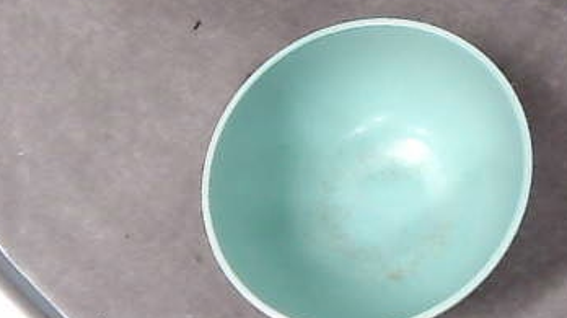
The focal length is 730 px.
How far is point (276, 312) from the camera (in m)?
0.267
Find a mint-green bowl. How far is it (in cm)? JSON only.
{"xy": [369, 163], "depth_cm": 31.6}
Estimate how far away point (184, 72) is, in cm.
36.5
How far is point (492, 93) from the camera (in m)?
0.262
